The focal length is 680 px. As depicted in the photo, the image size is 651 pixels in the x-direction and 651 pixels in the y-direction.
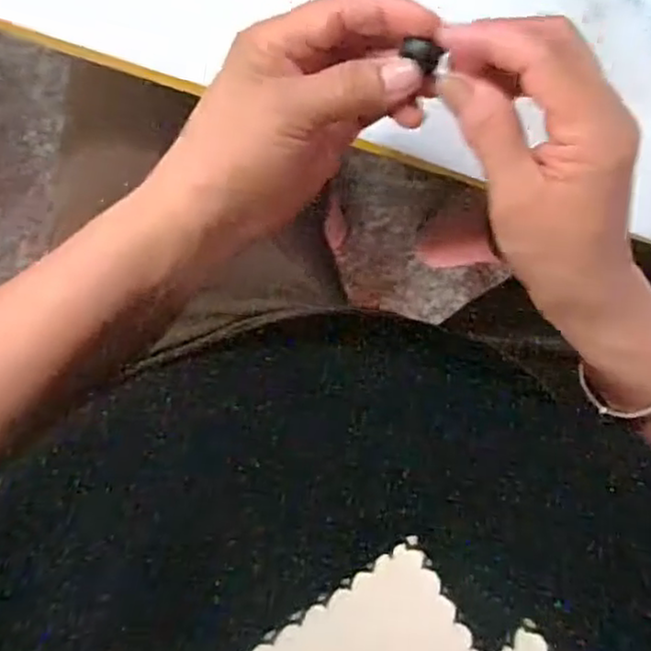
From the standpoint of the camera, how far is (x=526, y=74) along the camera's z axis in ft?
0.76

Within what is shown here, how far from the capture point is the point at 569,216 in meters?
0.25

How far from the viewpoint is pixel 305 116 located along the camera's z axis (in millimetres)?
258

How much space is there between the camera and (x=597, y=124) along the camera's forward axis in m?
0.23

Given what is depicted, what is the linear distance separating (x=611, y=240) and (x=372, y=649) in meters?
0.17

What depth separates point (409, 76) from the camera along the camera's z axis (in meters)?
0.26

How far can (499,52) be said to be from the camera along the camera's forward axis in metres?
0.23

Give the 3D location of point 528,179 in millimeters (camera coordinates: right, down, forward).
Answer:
(78, -56, 250)

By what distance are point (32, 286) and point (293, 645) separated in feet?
0.61

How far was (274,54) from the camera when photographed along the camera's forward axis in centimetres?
26.4

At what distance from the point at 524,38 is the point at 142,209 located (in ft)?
0.54

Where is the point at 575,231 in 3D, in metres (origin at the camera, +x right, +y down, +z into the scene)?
(0.096, -0.035, 0.251)

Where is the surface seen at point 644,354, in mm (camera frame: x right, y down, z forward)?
(139, 13, 289)

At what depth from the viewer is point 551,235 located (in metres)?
0.26

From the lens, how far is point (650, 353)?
0.29 metres
